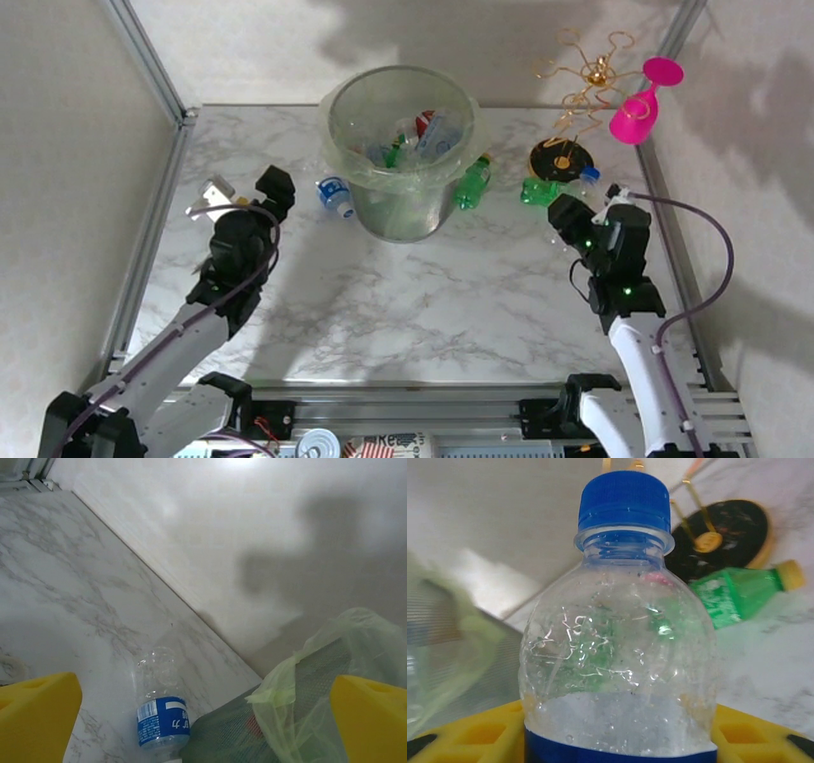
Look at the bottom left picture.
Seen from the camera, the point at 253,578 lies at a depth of 52 cm.
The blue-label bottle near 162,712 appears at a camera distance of 29 cm.
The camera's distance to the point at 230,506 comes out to 46 cm.
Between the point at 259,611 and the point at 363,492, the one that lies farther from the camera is the point at 259,611.
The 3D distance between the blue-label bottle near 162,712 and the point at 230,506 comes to 36 cm.
